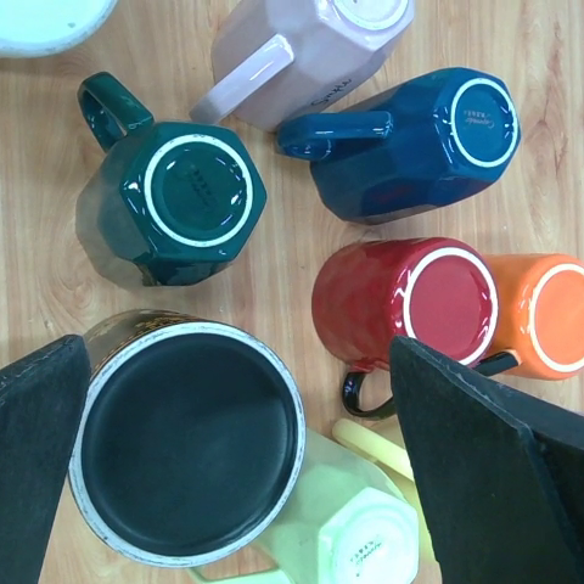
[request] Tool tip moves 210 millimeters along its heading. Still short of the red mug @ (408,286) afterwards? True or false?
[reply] false
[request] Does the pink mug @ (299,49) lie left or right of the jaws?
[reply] right
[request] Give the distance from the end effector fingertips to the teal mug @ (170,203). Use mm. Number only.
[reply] 85
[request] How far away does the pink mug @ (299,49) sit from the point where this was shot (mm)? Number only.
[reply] 258
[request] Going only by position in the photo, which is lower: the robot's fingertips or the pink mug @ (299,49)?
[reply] the robot's fingertips
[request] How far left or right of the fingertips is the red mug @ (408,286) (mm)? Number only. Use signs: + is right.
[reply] 96
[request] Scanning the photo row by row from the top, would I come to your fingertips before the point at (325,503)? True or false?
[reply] true
